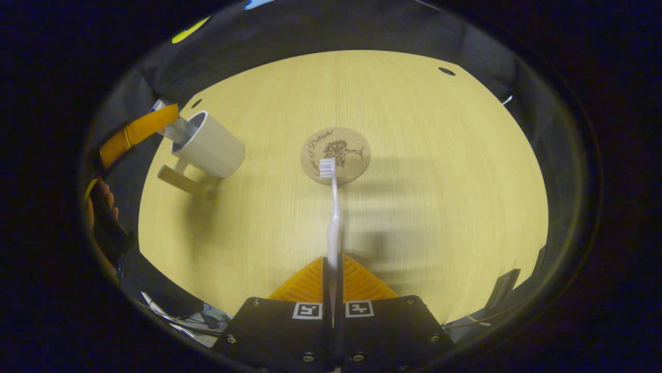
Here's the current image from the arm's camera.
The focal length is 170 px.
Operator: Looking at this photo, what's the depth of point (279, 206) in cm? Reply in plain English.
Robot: In this image, the depth of point (279, 206) is roughly 20.4 centimetres.
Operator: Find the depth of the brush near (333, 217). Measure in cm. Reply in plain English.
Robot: In camera coordinates, the brush near (333, 217) has a depth of 15.5 centimetres.
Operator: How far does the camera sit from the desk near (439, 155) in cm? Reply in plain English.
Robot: The scene depth at the desk near (439, 155) is 19.3 centimetres.
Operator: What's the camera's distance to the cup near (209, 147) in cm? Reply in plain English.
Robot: The scene depth at the cup near (209, 147) is 17.0 centimetres.
